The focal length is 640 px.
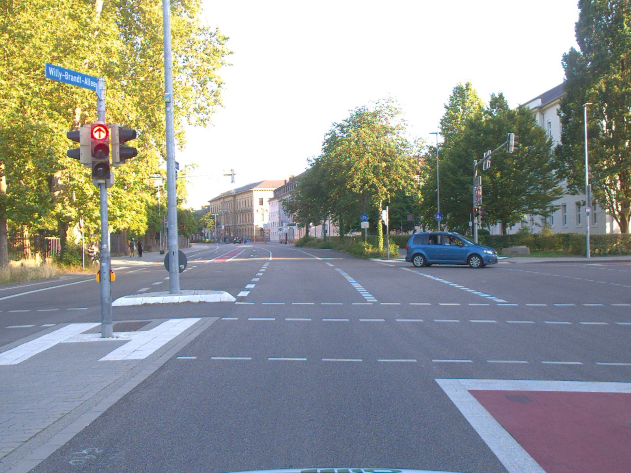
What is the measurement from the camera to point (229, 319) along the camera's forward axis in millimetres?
11817

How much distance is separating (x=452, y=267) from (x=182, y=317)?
1911 centimetres

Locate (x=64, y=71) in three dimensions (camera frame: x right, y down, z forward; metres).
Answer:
(-3.66, -2.29, 9.28)

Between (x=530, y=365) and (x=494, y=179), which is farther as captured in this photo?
(x=494, y=179)

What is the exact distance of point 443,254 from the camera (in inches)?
1181

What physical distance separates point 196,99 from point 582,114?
82.3ft

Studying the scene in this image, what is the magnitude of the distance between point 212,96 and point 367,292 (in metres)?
27.2

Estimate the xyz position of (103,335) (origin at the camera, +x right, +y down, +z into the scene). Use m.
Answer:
(-3.38, 1.50, 10.16)

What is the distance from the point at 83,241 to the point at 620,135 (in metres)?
33.0

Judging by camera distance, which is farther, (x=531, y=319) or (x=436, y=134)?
(x=436, y=134)

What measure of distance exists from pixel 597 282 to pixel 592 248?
18573 mm

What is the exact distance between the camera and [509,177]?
1767 inches

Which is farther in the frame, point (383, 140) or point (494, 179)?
point (494, 179)

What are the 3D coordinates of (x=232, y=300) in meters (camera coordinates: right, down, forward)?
(-1.99, 1.47, 15.30)

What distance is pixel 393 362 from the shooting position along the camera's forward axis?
788 centimetres

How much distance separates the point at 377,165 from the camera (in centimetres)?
4425

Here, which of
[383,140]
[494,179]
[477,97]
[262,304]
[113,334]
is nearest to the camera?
[113,334]

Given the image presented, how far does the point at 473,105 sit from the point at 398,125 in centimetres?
1443

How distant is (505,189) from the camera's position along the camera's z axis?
43.9 metres

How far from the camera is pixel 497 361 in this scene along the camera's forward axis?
8008mm

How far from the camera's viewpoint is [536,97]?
64603mm

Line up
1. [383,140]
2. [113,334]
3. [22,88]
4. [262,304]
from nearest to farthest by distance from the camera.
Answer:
[113,334]
[262,304]
[22,88]
[383,140]

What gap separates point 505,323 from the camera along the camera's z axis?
38.1 ft
